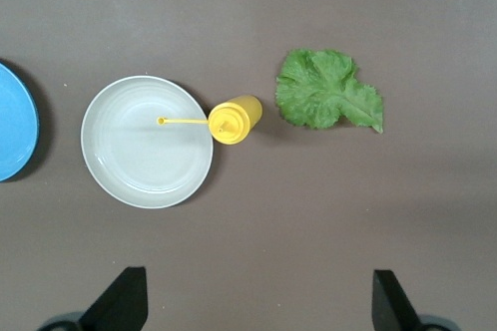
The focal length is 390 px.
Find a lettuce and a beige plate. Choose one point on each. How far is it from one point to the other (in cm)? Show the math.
Lettuce: at (326, 90), depth ≈ 54.6 cm
Beige plate: at (148, 142), depth ≈ 58.0 cm
Gap in the image plane ≈ 27.5 cm
Depth gap = 58.0 - 54.6 = 3.4 cm
Total distance = √(gap in the image plane² + depth gap²) = √(27.5² + 3.4²) = 27.7 cm
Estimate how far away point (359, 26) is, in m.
0.542
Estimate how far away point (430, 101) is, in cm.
55.4
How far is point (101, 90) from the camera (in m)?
0.577
